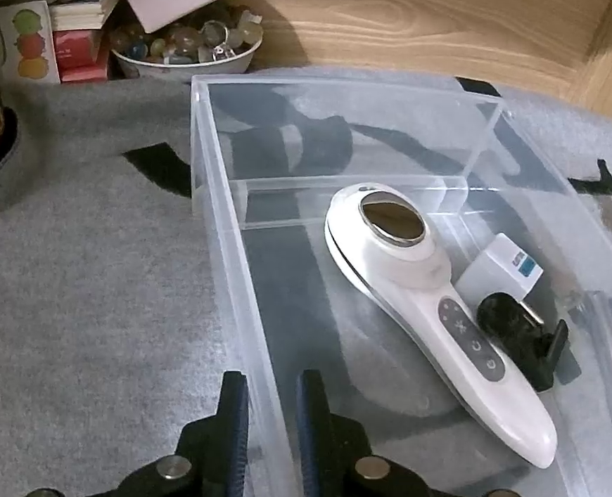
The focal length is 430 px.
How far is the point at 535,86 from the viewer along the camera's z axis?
445 millimetres

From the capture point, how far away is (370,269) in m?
0.173

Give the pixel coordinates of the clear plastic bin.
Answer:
(246, 272)

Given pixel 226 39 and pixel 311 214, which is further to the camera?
pixel 226 39

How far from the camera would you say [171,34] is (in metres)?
0.246

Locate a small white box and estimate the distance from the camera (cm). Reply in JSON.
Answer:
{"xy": [503, 268], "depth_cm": 17.6}

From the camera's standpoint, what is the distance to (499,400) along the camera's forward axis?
15.5 centimetres

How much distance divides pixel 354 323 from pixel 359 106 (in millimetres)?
98

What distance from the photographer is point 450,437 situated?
0.527ft

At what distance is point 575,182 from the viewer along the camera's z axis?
1.051ft

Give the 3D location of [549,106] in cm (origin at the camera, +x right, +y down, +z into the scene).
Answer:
(24.8, -14.6, 37.2)

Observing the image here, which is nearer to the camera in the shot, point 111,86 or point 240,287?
point 240,287

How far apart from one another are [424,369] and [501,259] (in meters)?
0.059

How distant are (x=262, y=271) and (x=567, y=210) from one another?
0.478ft

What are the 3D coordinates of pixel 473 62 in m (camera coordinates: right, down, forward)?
(0.181, -0.200, 0.408)

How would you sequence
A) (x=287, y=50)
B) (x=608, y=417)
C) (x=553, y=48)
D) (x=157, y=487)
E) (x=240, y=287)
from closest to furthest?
(x=157, y=487) < (x=240, y=287) < (x=608, y=417) < (x=287, y=50) < (x=553, y=48)

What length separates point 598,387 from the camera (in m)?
0.187

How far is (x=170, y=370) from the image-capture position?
0.520 ft

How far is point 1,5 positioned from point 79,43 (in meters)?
0.055
